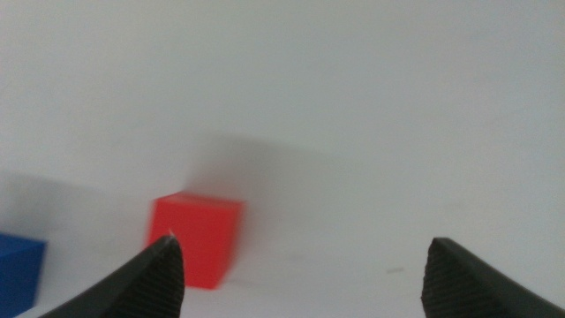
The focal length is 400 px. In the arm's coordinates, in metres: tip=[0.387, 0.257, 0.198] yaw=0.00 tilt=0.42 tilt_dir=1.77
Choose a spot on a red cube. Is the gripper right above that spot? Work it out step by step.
Red cube: at (196, 238)
Spot straight below the gripper: (312, 215)
Error right in the image ≈ -0.061 m
Error up in the image ≈ -0.007 m
Image right, in the arm's axes = (cos(yaw), sin(yaw)) = (cos(0.00), sin(0.00)) = (1.000, 0.000)
Image up, in the arm's axes = (-sin(yaw), cos(yaw)) = (0.000, 1.000)
Move = error right × image right + error up × image up = -0.061 × (1.000, 0.000) + (-0.007) × (0.000, 1.000) = (-0.061, -0.007) m
Goal = tip + move = (0.387, 0.257) + (-0.061, -0.007) = (0.326, 0.250) m
Length of the move = √((-0.061)² + (-0.007)²) = 0.061 m
Lined up (within 0.02 m)? 0.061 ≥ 0.02, so no
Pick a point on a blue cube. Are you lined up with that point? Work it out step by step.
Blue cube: at (17, 269)
Spot straight below the gripper: (312, 215)
Error right in the image ≈ -0.198 m
Error up in the image ≈ -0.037 m
Image right, in the arm's axes = (cos(yaw), sin(yaw)) = (cos(0.00), sin(0.00)) = (1.000, 0.000)
Image up, in the arm's axes = (-sin(yaw), cos(yaw)) = (0.000, 1.000)
Move = error right × image right + error up × image up = -0.198 × (1.000, 0.000) + (-0.037) × (0.000, 1.000) = (-0.198, -0.037) m
Goal = tip + move = (0.387, 0.257) + (-0.198, -0.037) = (0.189, 0.220) m
Length of the move = √((-0.198)² + (-0.037)²) = 0.201 m
Lined up (within 0.02 m)? 0.201 ≥ 0.02, so no
